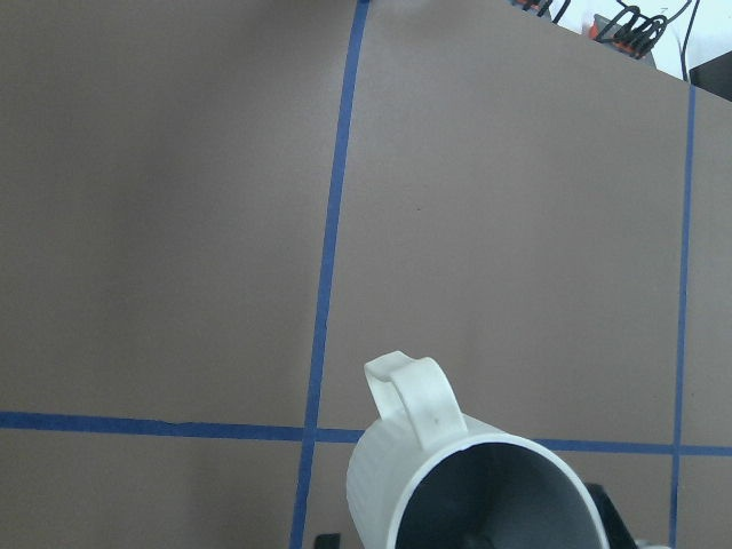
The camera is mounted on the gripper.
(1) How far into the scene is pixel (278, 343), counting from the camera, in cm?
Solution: Looks like 38.5 centimetres.
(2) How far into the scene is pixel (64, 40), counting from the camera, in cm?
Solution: Looks like 34.4 centimetres.
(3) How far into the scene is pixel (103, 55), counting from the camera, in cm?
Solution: Looks like 35.3 centimetres.
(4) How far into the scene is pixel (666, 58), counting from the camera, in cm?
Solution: Looks like 73.5 centimetres.
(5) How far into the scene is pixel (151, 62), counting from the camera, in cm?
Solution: Looks like 36.5 centimetres.
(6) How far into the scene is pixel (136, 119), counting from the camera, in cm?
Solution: Looks like 35.9 centimetres.
